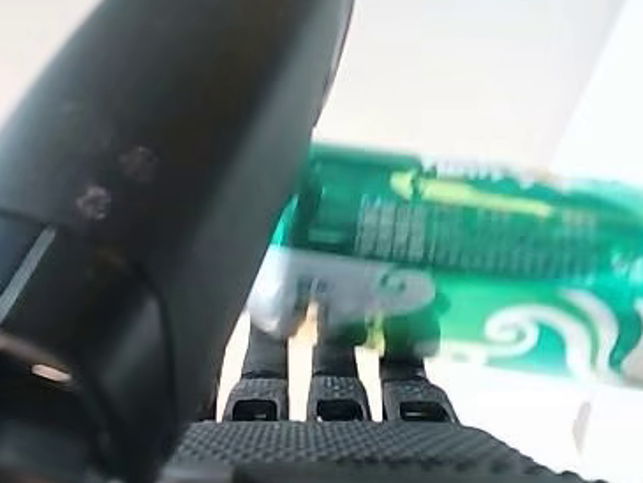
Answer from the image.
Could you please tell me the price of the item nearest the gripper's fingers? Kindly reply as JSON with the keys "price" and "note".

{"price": null, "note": "The price can't be told from this photo."}

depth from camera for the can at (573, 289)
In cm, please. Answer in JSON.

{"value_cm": 13.6}

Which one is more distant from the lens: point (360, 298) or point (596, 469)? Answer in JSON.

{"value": "point (596, 469)"}

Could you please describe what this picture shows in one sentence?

A blurry close-up shows black robotic gripper parts in front of a shiny green packaged item with white swirls and small printed text, against a pale background.

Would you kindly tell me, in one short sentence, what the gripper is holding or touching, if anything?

It appears to be holding or touching a shiny green item with printed packaging.

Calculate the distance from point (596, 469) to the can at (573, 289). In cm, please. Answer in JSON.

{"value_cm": 15.7}

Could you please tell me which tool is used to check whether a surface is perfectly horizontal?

A spirit level.

